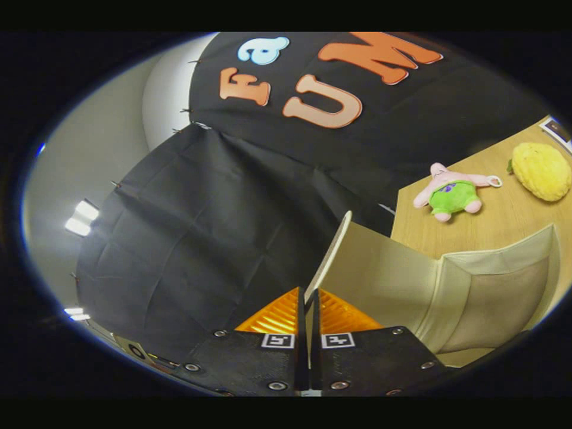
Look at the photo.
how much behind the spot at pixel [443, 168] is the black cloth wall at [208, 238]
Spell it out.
Three hundred fifteen millimetres.
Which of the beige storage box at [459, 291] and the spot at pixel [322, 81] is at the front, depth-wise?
The beige storage box at [459, 291].
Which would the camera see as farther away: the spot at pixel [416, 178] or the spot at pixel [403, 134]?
The spot at pixel [416, 178].
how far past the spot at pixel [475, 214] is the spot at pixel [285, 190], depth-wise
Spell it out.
Six hundred thirty-six millimetres.
